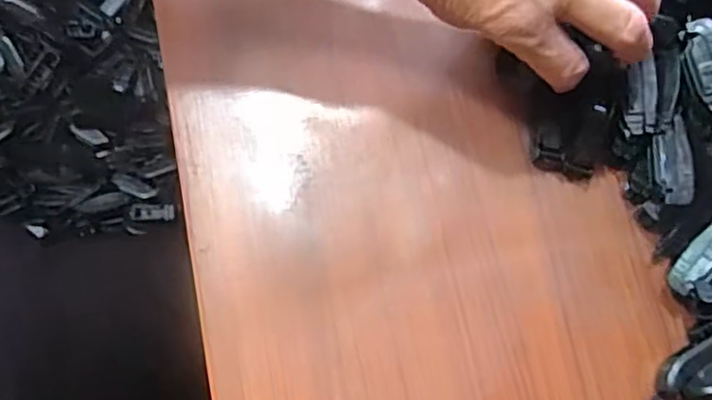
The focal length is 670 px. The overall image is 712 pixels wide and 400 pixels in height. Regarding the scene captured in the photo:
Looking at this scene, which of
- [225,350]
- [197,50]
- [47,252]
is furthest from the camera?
[47,252]

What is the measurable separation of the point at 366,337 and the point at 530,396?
89 mm

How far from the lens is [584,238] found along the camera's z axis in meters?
0.358

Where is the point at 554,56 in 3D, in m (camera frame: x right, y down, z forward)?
(0.089, -0.064, 0.298)

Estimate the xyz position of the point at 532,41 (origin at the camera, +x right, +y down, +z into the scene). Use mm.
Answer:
(77, -69, 290)

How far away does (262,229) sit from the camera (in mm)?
352

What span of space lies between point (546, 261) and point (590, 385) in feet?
0.221

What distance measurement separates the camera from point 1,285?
17.59 inches

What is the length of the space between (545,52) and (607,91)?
0.074m

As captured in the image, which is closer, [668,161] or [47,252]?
[668,161]

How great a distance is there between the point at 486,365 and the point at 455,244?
0.065 m

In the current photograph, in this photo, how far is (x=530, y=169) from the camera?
1.194ft

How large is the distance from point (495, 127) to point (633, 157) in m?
0.075

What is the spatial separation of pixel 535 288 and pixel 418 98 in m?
0.122

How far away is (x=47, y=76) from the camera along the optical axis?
2.486 ft

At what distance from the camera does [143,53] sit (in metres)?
0.777

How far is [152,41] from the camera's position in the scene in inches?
30.56

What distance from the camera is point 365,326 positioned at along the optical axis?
13.58 inches

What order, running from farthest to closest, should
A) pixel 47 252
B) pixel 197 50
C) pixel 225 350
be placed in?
pixel 47 252, pixel 197 50, pixel 225 350

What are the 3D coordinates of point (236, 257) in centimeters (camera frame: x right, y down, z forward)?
(-6.1, 3.0, 34.7)

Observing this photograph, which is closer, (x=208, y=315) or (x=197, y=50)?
(x=208, y=315)

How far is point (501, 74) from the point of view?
0.373 m

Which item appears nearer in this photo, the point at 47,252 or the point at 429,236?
the point at 429,236
